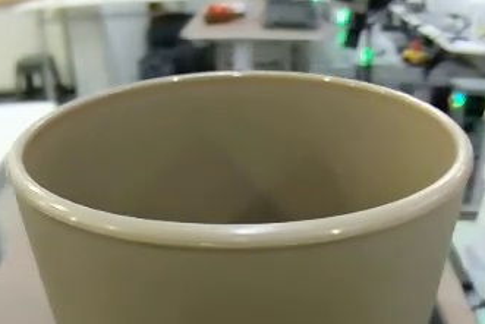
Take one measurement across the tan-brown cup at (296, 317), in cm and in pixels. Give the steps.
Physical size ≈ 5.8 cm
Opposite edges: (56, 317), (427, 317)
Apparent size = 427 − 56 = 371 px
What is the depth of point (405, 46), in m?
2.088
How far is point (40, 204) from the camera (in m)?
0.068
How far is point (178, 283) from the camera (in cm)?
6.2
